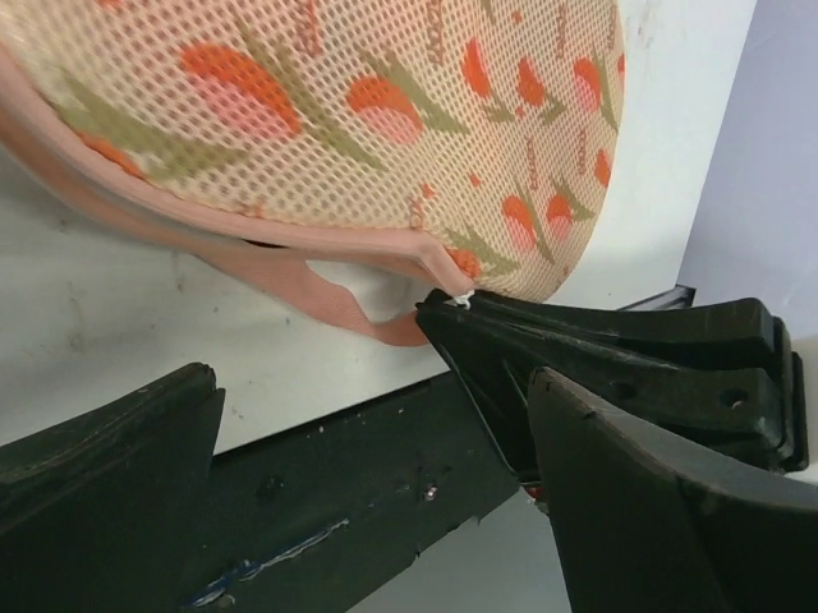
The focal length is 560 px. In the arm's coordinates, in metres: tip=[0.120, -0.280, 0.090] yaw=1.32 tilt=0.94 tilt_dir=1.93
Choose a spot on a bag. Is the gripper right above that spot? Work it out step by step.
Bag: pixel (378, 133)
Spot straight below the gripper: (211, 301)
Offset right in the picture ≈ 0.032 m
Offset up in the picture ≈ 0.059 m
Picture right, in the arm's axes = (cos(yaw), sin(yaw)) = (cos(1.32), sin(1.32)) = (0.248, 0.969)
Picture up, in the arm's axes = (-sin(yaw), cos(yaw)) = (-0.969, 0.248)
Move = offset right · picture right + offset up · picture up = 0.032 · (0.248, 0.969) + 0.059 · (-0.969, 0.248) = (-0.049, 0.046) m
New position = tip + move = (0.120, -0.280) + (-0.049, 0.046) = (0.071, -0.234) m
Length of the move = √((-0.049)² + 0.046²) = 0.067 m
Lined up (within 0.02 m)? 0.067 ≥ 0.02, so no
